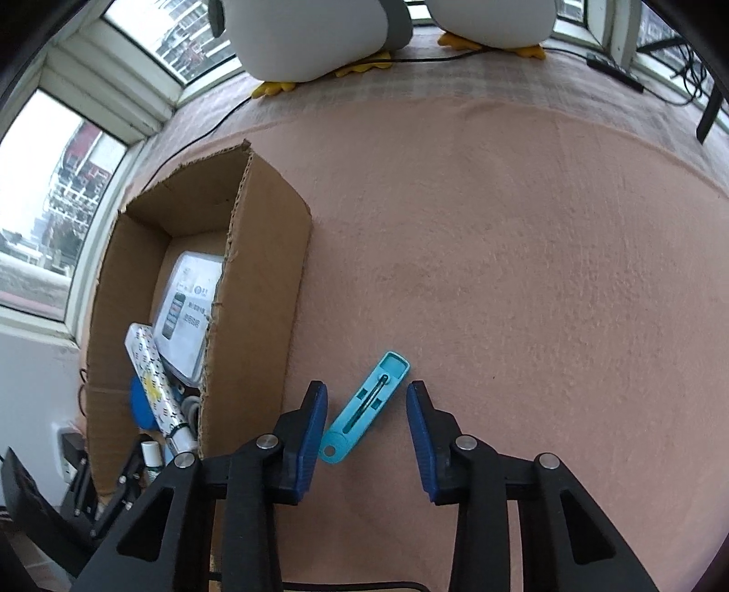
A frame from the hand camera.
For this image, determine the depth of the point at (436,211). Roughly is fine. It's about 5 in away.
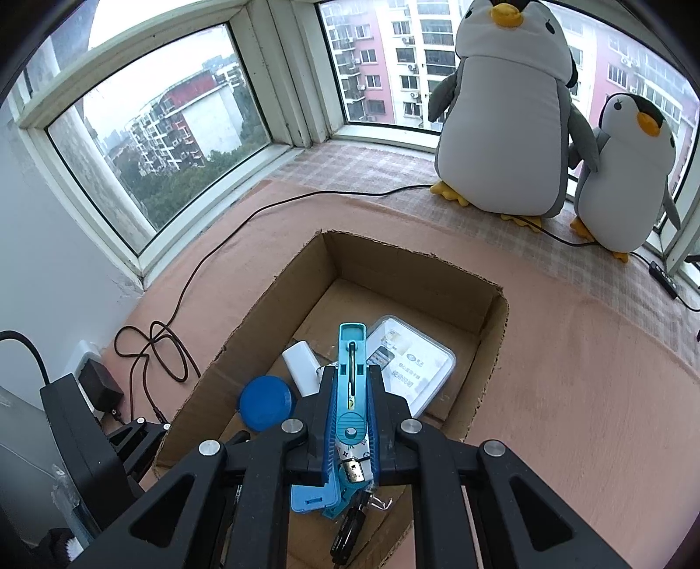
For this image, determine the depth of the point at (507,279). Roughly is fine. It's about 10 in away.
